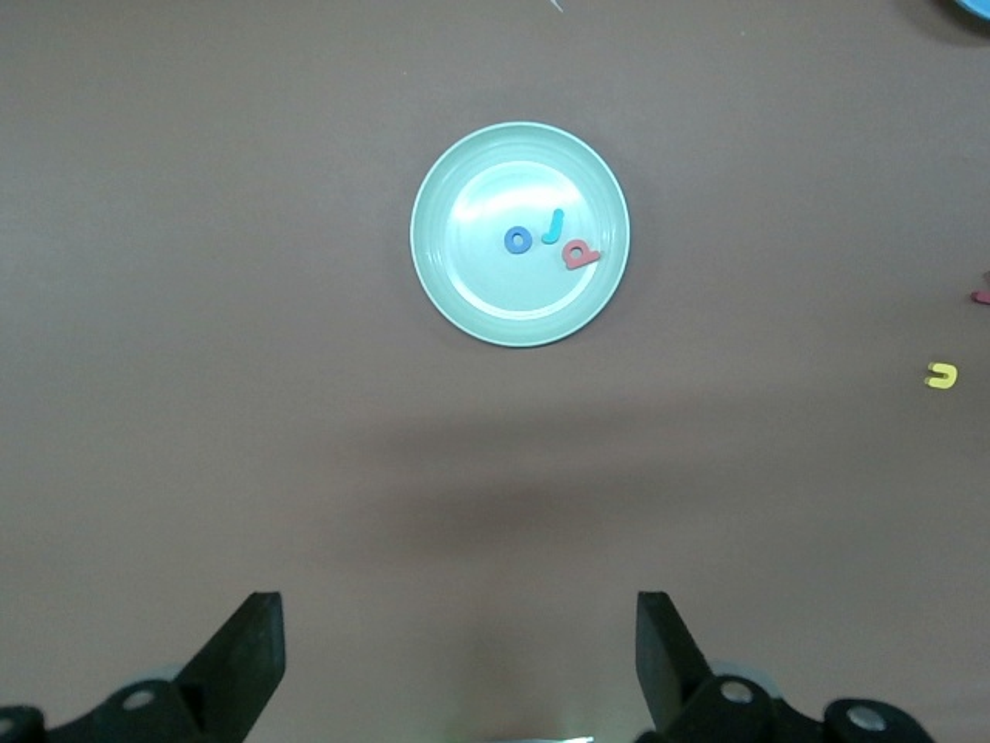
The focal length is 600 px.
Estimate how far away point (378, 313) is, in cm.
58.1
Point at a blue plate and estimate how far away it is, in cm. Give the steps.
Location: (520, 215)
Endpoints: (519, 123), (519, 345)
Size in pixels = 345 - 123 = 222 px
True size ~ 19.7 cm
Distance = focal length * true size / size in pixels = 600 * 19.7 / 222 = 53.2 cm
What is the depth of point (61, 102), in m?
0.557
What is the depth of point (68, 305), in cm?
59.1
